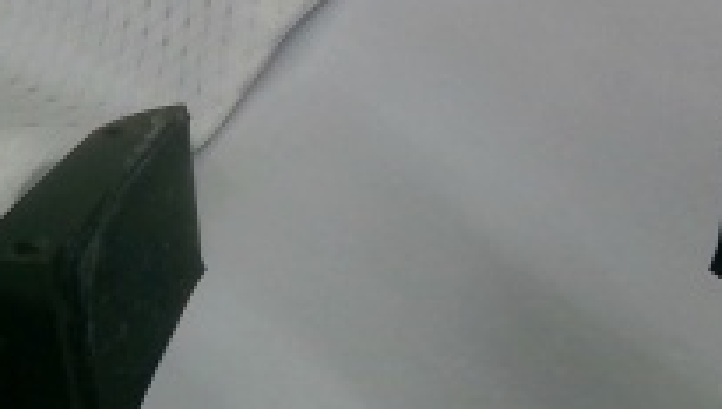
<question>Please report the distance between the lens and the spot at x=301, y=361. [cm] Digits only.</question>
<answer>14.7</answer>
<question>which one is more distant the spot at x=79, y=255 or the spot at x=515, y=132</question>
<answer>spot at x=515, y=132</answer>
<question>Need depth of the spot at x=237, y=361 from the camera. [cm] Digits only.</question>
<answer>15.0</answer>
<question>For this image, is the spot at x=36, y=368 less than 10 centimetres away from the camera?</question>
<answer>Yes.</answer>
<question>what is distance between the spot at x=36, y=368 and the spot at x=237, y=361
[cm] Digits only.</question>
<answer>8.0</answer>
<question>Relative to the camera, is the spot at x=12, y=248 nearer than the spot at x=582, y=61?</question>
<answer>Yes.</answer>
